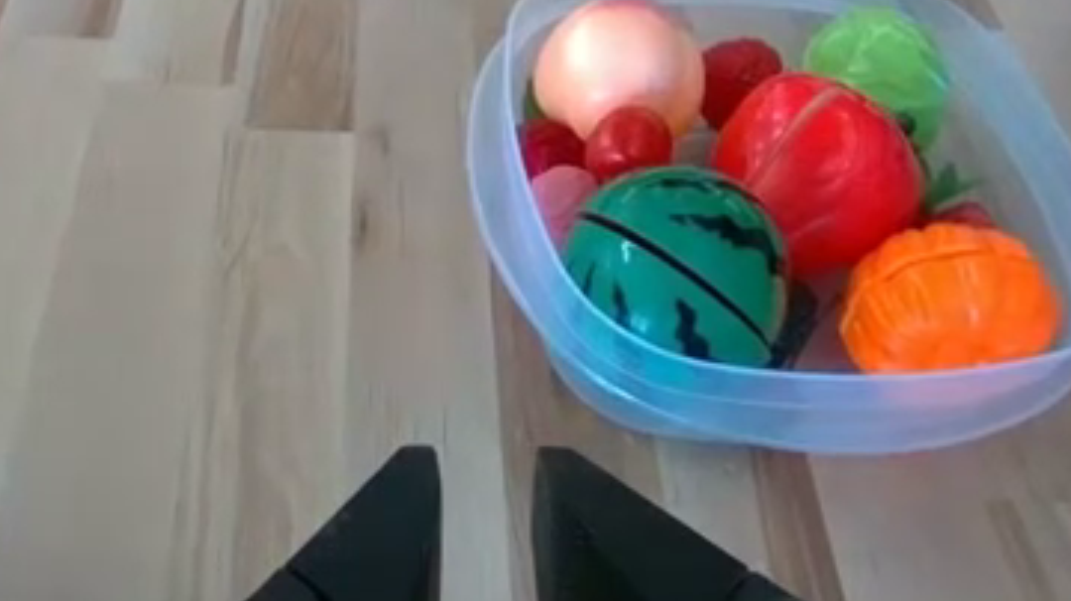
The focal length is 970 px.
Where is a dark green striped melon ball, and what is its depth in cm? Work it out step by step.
Position in the image: (676, 248)
Edges: (578, 223), (787, 293)
Size in pixels = √((787 - 578)² + (293 - 223)²) = 220 px
Physical size ≈ 5.7 cm
Depth = focal length × physical size / size in pixels = 970 × 5.7 / 220 = 25.1 cm
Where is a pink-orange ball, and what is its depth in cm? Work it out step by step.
Position in the image: (623, 58)
Edges: (536, 66), (700, 66)
Size in pixels = 700 - 536 = 164 px
Physical size ≈ 5.0 cm
Depth = focal length × physical size / size in pixels = 970 × 5.0 / 164 = 29.6 cm
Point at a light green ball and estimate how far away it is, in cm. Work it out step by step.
Position in the image: (873, 52)
Edges: (830, 23), (944, 104)
Size in pixels = √((944 - 830)² + (104 - 23)²) = 140 px
Physical size ≈ 4.3 cm
Depth = focal length × physical size / size in pixels = 970 × 4.3 / 140 = 29.8 cm
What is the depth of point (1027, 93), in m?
0.347
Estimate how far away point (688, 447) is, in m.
0.271
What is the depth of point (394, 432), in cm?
27.0
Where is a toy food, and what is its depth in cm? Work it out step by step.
Position in the image: (953, 307)
Edges: (943, 224), (954, 366)
Size in pixels = √((954 - 943)² + (366 - 224)²) = 142 px
Physical size ≈ 3.6 cm
Depth = focal length × physical size / size in pixels = 970 × 3.6 / 142 = 24.6 cm
